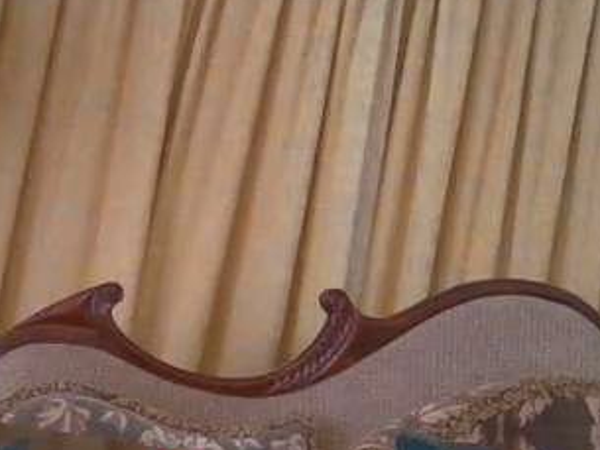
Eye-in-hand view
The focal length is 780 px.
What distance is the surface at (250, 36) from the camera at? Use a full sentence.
The camera sees the surface at (250, 36) at a depth of 8.1 ft.
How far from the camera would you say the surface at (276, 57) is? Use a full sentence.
Along the camera's viewing axis, the surface at (276, 57) is 8.2 ft out.
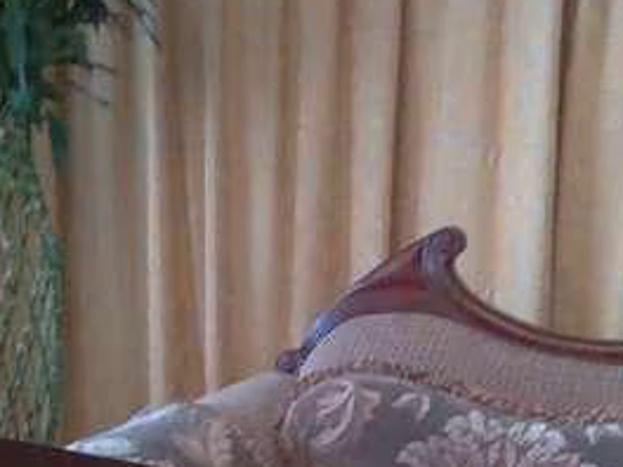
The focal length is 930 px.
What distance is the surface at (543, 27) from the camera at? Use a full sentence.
The camera sees the surface at (543, 27) at a depth of 7.0 ft.
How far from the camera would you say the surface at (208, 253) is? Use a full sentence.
Along the camera's viewing axis, the surface at (208, 253) is 8.3 ft out.
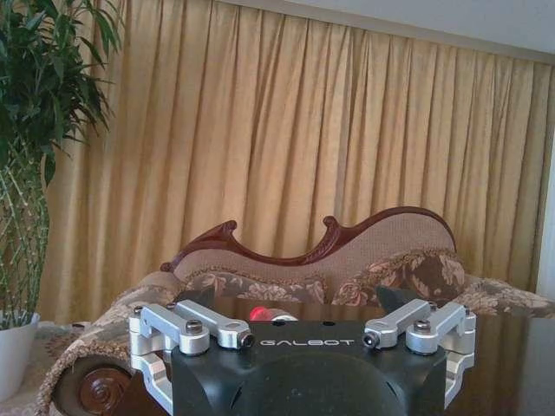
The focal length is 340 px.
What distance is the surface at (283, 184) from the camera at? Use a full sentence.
The camera sees the surface at (283, 184) at a depth of 8.0 ft.
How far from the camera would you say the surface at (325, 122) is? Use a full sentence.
Along the camera's viewing axis, the surface at (325, 122) is 8.1 ft out.
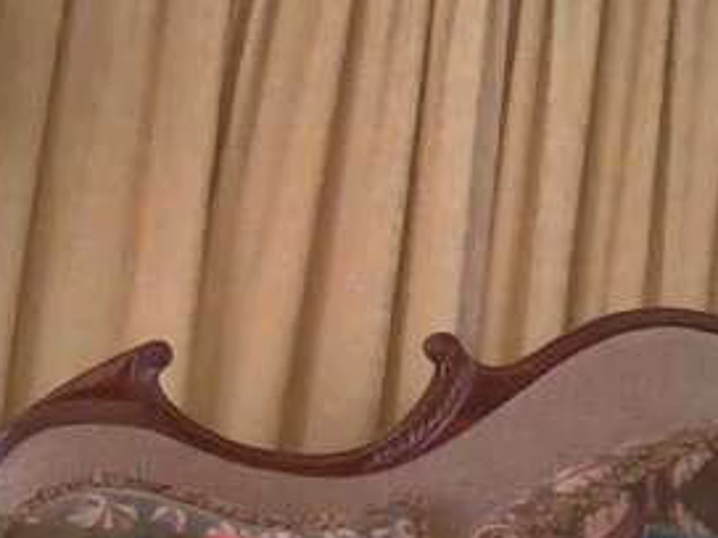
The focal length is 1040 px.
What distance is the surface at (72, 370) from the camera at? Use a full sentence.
The camera sees the surface at (72, 370) at a depth of 8.0 ft.
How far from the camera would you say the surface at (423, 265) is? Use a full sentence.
Along the camera's viewing axis, the surface at (423, 265) is 8.4 ft out.
